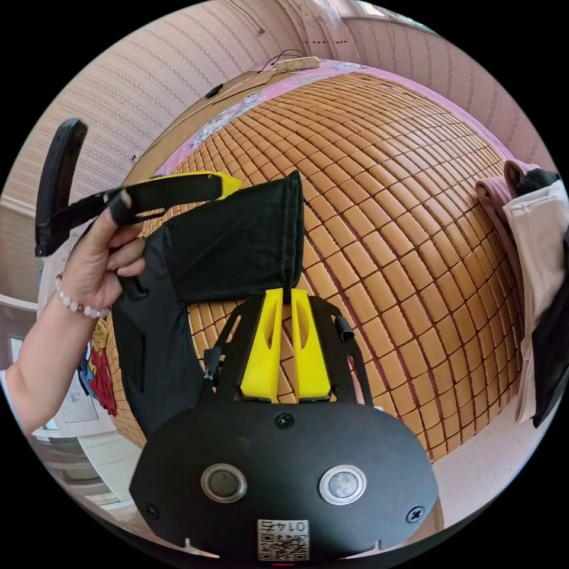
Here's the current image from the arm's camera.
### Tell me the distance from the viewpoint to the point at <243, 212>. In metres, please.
Maybe 0.184 m.

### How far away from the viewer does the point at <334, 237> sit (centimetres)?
15.1 cm, roughly.

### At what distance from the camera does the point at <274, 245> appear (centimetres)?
Close to 16.9 cm.

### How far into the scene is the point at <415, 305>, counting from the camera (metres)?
0.117 m.

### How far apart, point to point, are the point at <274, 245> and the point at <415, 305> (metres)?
Looks like 0.147 m.

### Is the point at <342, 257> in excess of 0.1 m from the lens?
yep

